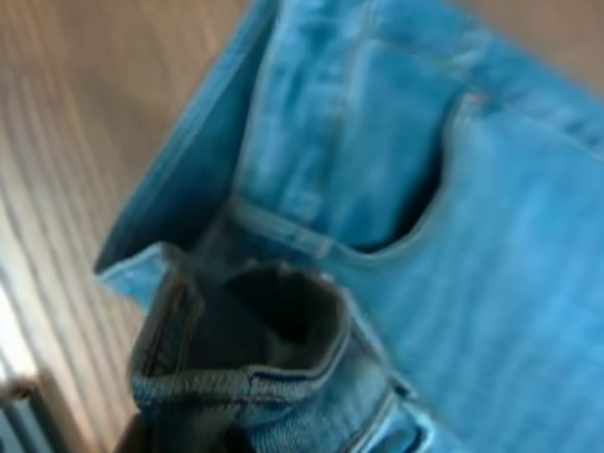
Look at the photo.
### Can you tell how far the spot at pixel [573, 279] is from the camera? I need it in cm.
~31.8 cm

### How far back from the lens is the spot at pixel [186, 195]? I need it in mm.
~277 mm

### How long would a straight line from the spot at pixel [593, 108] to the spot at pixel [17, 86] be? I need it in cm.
~27.2 cm

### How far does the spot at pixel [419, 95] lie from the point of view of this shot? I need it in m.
~0.281 m

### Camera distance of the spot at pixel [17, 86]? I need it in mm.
~258 mm

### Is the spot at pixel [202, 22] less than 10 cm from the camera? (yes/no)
no

